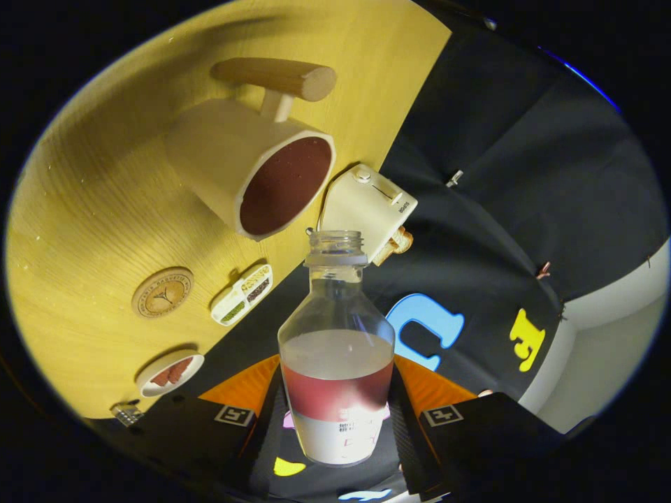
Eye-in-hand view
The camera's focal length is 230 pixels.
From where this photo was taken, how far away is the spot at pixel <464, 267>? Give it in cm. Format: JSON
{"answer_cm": 88.4}
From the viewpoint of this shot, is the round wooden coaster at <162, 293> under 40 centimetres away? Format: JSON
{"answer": true}
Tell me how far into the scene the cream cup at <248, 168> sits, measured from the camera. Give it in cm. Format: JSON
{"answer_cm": 9.2}
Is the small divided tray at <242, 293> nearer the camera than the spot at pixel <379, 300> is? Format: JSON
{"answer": true}
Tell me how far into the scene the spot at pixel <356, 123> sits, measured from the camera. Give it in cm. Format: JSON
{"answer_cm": 35.5}
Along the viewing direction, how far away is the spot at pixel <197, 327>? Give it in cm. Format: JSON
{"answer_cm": 31.4}
